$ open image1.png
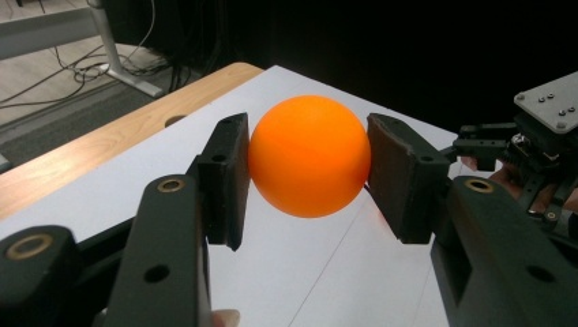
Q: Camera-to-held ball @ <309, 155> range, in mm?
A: 91 millimeters.
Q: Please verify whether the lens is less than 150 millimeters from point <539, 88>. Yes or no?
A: No.
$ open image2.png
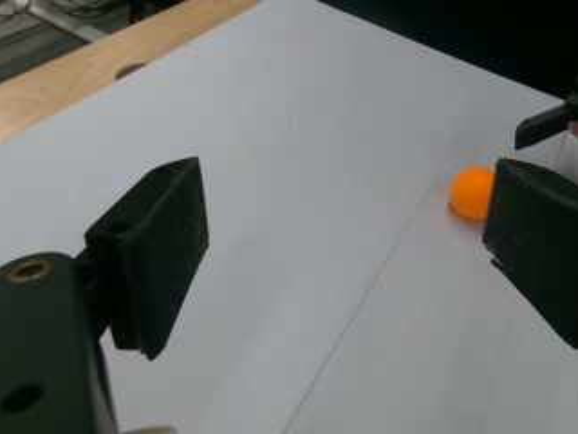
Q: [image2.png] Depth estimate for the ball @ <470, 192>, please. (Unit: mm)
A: 286 millimeters.
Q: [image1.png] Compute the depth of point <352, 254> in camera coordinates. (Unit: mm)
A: 314 millimeters.
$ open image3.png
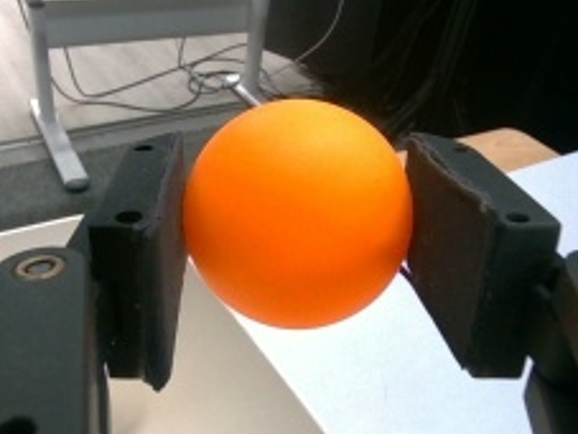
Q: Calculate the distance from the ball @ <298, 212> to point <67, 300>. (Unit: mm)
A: 42 millimeters.
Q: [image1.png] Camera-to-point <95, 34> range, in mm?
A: 1681 millimeters.
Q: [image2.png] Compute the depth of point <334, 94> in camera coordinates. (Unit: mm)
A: 401 millimeters.
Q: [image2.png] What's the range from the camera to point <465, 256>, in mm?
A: 286 millimeters.
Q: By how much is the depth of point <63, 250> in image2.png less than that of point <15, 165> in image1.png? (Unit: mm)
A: 979 millimeters.
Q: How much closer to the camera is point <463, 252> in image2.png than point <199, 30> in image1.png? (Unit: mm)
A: 1399 millimeters.
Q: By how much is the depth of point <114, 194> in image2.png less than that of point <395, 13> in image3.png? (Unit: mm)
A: 1586 millimeters.
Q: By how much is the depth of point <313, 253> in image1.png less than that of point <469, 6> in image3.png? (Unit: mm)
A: 1230 millimeters.
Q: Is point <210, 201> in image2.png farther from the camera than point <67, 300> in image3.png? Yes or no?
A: Yes.
